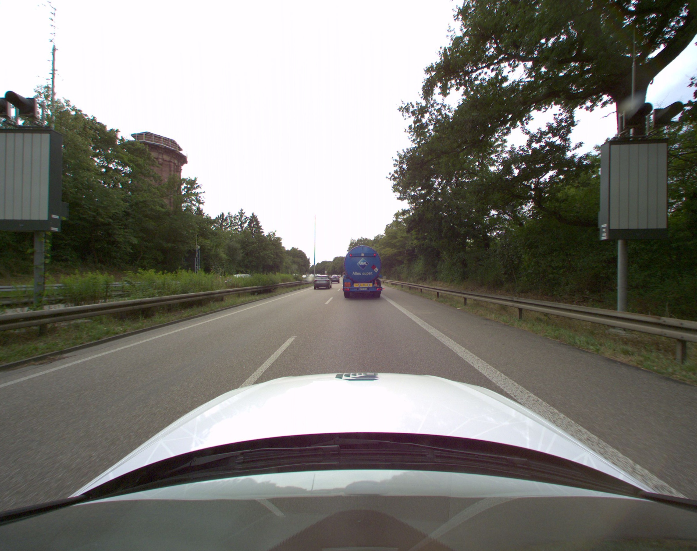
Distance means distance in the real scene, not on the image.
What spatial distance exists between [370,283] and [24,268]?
87.6ft

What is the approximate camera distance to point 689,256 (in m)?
7.40

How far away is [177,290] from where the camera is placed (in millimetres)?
10786

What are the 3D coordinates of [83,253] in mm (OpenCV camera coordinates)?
(-27227, -2031, 26295)

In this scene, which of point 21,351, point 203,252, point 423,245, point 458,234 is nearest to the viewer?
point 21,351

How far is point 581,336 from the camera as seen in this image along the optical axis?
5.94 m

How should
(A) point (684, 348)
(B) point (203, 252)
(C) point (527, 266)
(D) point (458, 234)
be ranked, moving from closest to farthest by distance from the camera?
(A) point (684, 348), (C) point (527, 266), (D) point (458, 234), (B) point (203, 252)

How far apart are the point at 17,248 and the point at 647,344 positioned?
36005mm

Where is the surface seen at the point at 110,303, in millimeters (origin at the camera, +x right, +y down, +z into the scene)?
(-7528, 888, 8068)

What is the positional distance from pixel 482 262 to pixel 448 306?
726 centimetres

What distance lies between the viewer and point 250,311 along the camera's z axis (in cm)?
1153

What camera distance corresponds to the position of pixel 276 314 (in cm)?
1042

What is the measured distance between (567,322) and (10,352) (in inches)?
496

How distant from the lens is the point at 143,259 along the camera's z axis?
3318 centimetres

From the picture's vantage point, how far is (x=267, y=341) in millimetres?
6042

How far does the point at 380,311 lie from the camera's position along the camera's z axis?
35.1 ft

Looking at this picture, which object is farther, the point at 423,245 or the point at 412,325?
the point at 423,245

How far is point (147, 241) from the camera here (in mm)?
31587

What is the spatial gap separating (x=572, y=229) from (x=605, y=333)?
6576 mm

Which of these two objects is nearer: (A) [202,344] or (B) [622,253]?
(A) [202,344]

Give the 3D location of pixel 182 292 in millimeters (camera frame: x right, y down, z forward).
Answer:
(-6998, 758, 10652)

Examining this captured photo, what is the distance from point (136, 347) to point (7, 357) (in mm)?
1832

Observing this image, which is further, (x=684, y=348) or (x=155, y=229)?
(x=155, y=229)
